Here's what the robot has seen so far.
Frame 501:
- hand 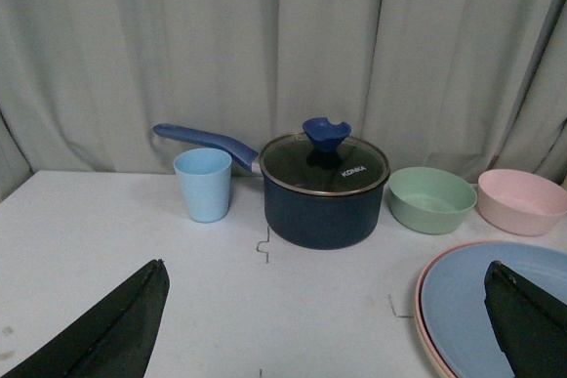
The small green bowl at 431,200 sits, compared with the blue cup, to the right in the photo.
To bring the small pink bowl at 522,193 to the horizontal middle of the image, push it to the left.
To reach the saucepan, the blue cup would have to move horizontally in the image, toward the right.
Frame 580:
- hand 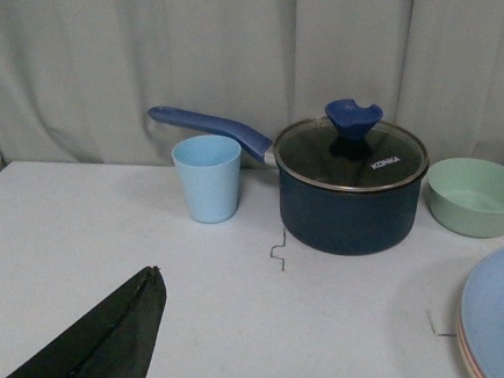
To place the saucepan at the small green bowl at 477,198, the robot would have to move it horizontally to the right in the image.
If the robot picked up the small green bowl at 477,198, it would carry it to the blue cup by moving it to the left in the frame.
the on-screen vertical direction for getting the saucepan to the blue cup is up
